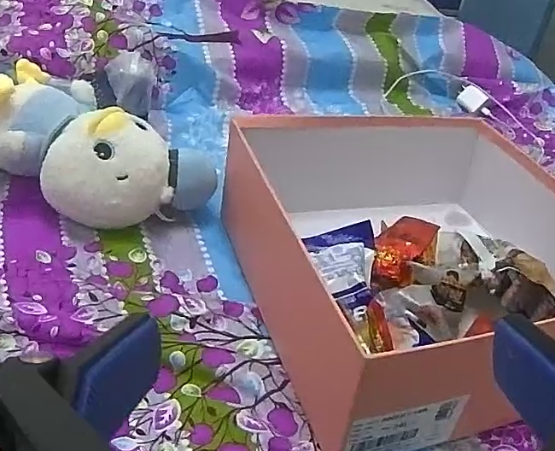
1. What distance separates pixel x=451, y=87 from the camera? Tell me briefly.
That's 1068 mm.
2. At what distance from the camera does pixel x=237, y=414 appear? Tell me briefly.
About 456 mm.
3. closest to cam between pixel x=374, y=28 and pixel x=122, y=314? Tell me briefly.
It's pixel x=122, y=314.
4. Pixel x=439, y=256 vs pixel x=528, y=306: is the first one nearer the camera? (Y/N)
N
